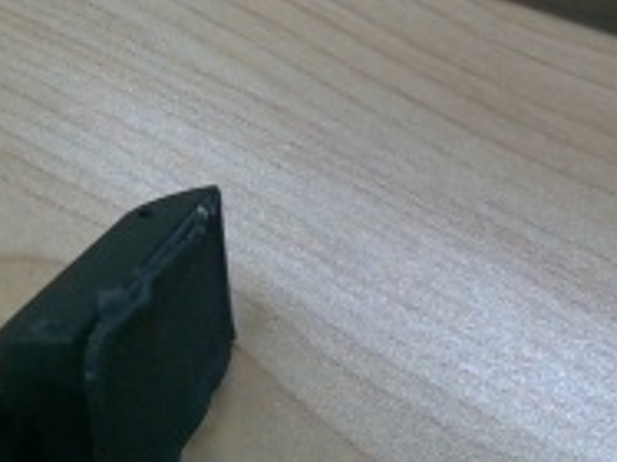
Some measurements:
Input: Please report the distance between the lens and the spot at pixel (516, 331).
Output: 10.2 cm
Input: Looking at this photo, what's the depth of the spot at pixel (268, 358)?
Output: 10.7 cm
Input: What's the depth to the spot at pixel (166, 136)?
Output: 12.6 cm
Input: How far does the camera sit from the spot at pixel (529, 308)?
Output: 10.3 cm
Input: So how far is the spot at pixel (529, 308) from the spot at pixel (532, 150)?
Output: 2.7 cm
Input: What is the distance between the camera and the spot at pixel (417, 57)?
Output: 12.5 cm
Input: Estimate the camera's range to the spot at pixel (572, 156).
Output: 11.2 cm
